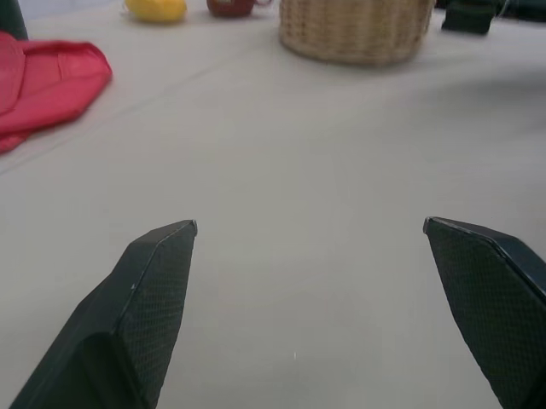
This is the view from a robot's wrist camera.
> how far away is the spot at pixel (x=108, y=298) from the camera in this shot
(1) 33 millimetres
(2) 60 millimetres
2
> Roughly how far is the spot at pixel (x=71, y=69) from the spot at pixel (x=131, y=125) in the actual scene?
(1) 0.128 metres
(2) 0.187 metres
1
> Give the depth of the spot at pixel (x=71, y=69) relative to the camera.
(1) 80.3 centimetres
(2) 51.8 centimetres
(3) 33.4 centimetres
3
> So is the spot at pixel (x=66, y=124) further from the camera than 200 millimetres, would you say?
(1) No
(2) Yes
2
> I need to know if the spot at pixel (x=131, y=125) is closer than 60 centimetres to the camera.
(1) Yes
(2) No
1
